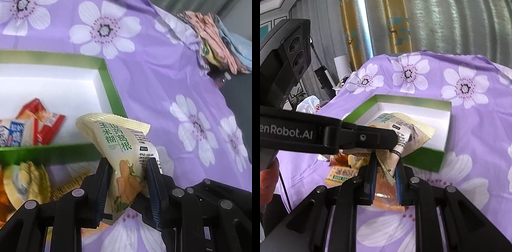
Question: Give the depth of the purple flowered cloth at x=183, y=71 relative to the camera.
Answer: I'd say 620 millimeters.

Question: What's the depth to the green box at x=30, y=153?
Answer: About 170 millimeters.

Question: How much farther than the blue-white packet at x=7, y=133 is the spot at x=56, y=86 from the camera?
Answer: Something like 117 millimeters.

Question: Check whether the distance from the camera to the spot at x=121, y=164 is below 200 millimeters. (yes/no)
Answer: yes

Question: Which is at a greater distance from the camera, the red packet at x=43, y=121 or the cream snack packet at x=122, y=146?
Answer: The red packet.

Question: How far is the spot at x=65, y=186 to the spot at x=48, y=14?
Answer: 483 millimeters

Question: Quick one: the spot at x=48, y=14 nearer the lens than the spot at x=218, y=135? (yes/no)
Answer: yes

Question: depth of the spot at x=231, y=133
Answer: I'd estimate 621 millimeters.

